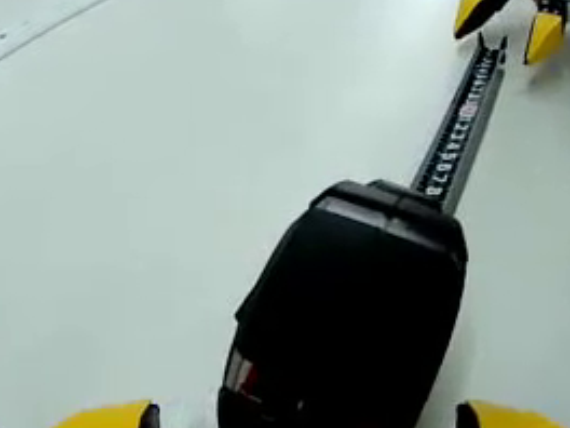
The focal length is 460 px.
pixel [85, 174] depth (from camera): 223 mm.
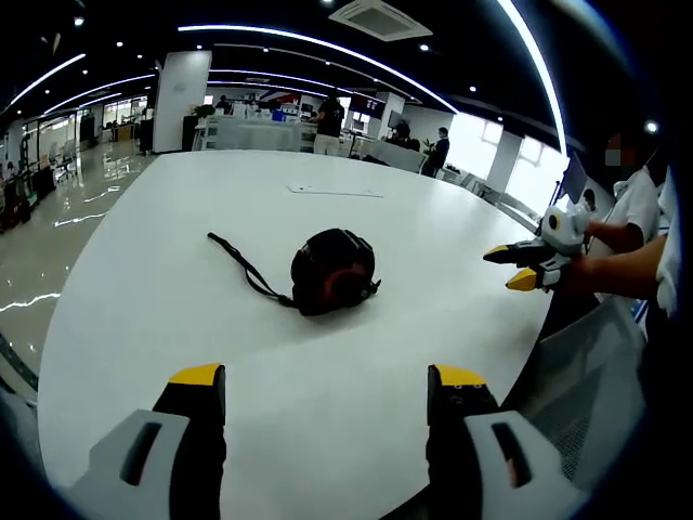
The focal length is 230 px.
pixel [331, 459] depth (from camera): 122 mm.
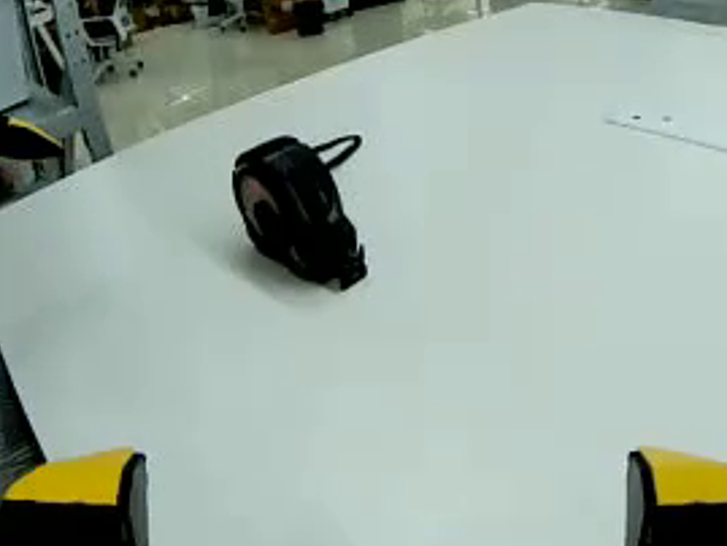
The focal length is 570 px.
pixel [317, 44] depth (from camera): 3941 mm.
